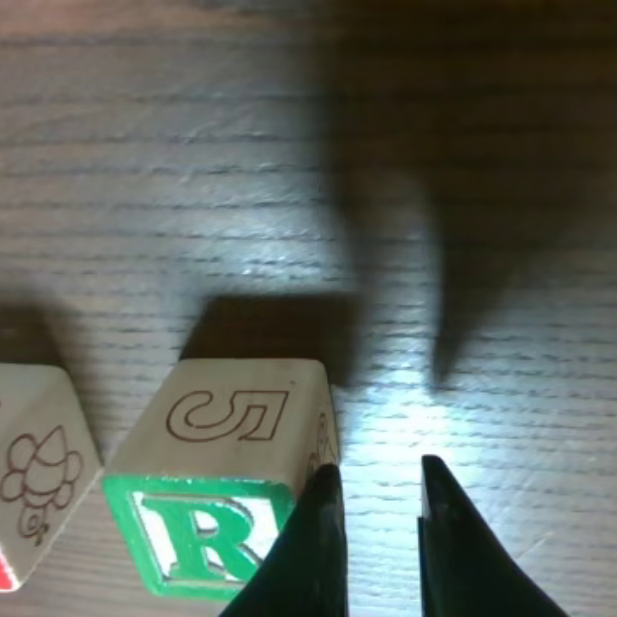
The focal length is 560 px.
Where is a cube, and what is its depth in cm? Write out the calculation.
Position in the image: (232, 437)
Opposite edges: (139, 572), (296, 360)
Apparent span = √((296 - 139)² + (572 - 360)²) = 264 px
Physical span ≈ 4.6 cm
Distance = focal length · physical span / apparent span = 560 · 4.6 / 264 = 9.8 cm
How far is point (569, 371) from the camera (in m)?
0.099
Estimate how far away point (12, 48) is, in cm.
8.3
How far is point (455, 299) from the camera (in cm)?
9.5
